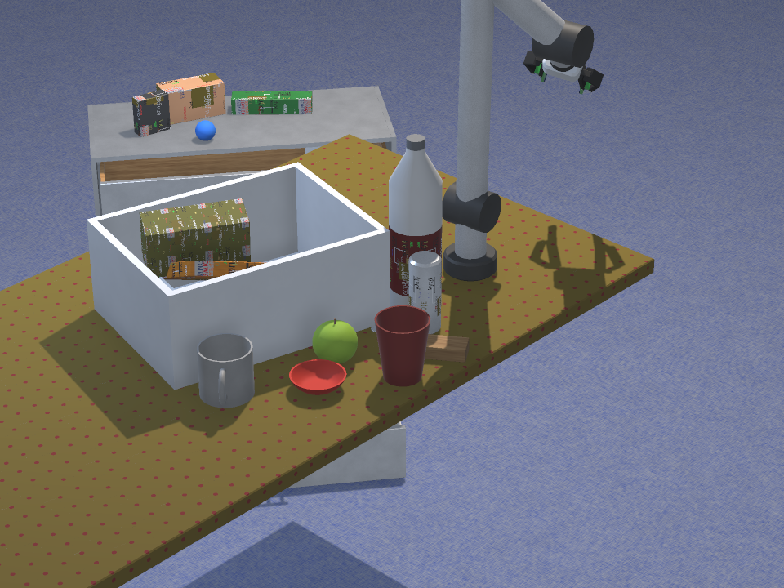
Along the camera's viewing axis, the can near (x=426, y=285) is 3.32 meters out.
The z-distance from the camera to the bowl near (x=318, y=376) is 3.26 meters.
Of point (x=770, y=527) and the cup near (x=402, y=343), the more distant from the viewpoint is point (x=770, y=527).
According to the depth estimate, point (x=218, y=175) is 4.18 meters from the camera.
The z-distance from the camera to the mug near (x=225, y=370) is 3.15 meters.
